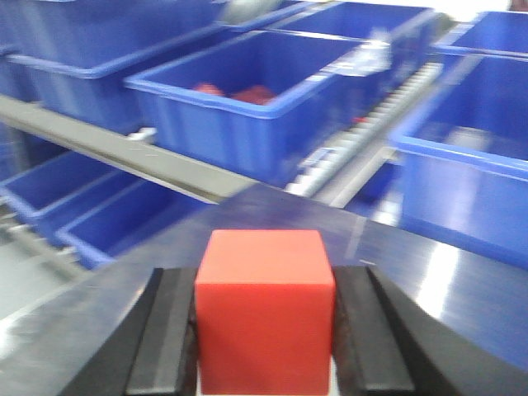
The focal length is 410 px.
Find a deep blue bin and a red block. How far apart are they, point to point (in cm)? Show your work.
Deep blue bin: pixel (145, 208), depth ≈ 149.1 cm
Red block: pixel (266, 286), depth ≈ 10.0 cm
Difference in the image plane ≈ 43.4 cm
Depth difference = 149.1 - 10.0 = 139.1 cm
Distance = √(difference in the image plane² + depth difference²) = √(43.4² + 139.1²) = 145.7 cm
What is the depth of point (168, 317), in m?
0.095
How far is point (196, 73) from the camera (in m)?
0.946
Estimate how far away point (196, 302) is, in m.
0.102
